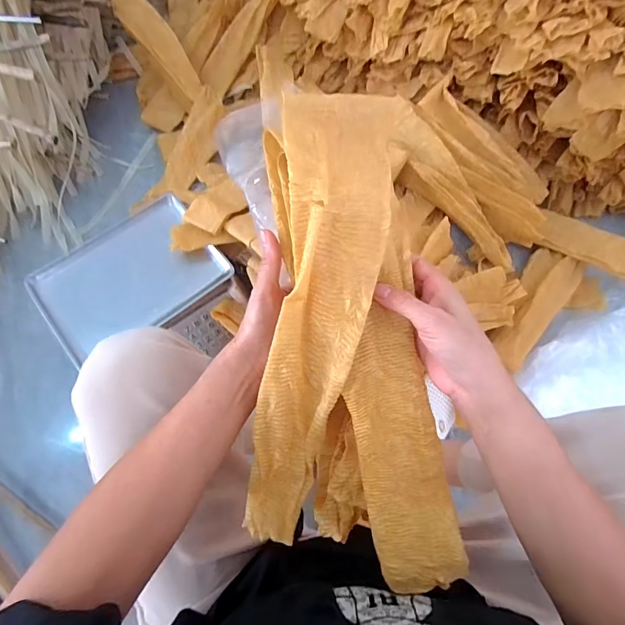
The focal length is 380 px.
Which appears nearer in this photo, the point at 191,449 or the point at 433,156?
the point at 191,449

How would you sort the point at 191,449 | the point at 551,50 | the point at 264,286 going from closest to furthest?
the point at 191,449 < the point at 264,286 < the point at 551,50

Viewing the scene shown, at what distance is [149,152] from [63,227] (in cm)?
27.3

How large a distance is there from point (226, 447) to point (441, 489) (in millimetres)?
185

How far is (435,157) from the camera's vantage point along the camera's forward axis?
0.823 meters

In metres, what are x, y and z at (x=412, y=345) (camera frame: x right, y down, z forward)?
(0.086, 0.028, 0.327)

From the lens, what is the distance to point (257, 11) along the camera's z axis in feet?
3.024

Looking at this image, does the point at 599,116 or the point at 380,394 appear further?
the point at 599,116

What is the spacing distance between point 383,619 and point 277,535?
12.8cm

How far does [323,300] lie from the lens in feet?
1.011

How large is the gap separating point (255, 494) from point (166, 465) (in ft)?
0.309

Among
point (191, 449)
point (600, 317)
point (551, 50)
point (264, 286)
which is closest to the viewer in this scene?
point (191, 449)

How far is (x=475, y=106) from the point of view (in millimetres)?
836

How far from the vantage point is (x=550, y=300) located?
801mm

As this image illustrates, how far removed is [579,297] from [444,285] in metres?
0.703

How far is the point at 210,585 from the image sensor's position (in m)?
0.375

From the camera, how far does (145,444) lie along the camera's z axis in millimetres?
291

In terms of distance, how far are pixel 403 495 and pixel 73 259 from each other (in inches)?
30.28

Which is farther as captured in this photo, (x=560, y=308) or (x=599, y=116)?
(x=560, y=308)

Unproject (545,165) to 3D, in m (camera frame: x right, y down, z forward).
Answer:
(0.529, -0.334, 0.863)

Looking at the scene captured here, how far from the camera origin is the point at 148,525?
26.8 centimetres

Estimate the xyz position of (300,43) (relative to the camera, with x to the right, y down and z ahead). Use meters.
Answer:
(-0.029, -0.670, 0.948)

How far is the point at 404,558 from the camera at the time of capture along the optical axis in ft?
1.004
